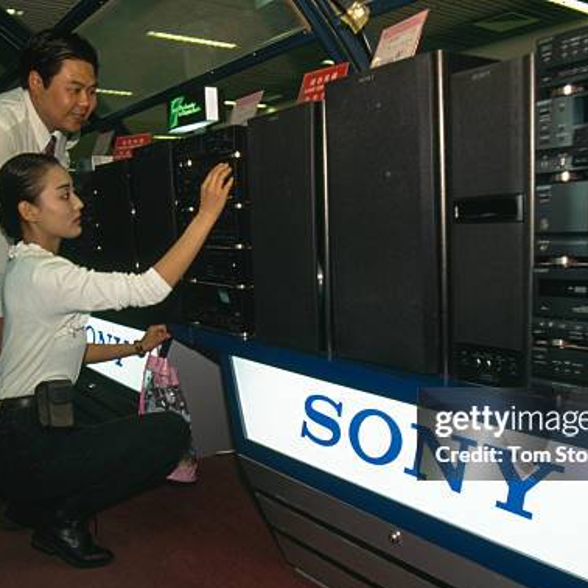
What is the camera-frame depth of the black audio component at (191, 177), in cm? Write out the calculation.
Edge pixels: (211, 129), (214, 247)
Real size across the view ≈ 27.2 cm
Apparent size = √((214 − 211)² + (247 − 129)²) = 118 px
Focal length ≈ 650 px
Distance = focal length × real size ÷ apparent size = 650 × 27.2 ÷ 118 = 149.8 cm
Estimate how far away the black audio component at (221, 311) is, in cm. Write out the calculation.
Edge pixels: (181, 303), (253, 311)
Real size across the view ≈ 17.6 cm
Apparent size = √((253 − 181)² + (311 − 303)²) = 72 px
Distance = focal length × real size ÷ apparent size = 650 × 17.6 ÷ 72 = 158.9 cm
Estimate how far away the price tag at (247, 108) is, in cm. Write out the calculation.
Edge pixels: (228, 123), (262, 91)
Real size across the view ≈ 12.2 cm
Apparent size = √((262 − 228)² + (123 − 91)²) = 47 px
Distance = focal length × real size ÷ apparent size = 650 × 12.2 ÷ 47 = 168.7 cm
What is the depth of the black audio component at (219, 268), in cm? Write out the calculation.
Edge pixels: (187, 272), (252, 276)
Real size across the view ≈ 15.0 cm
Apparent size = √((252 − 187)² + (276 − 272)²) = 65 px
Distance = focal length × real size ÷ apparent size = 650 × 15.0 ÷ 65 = 150.0 cm
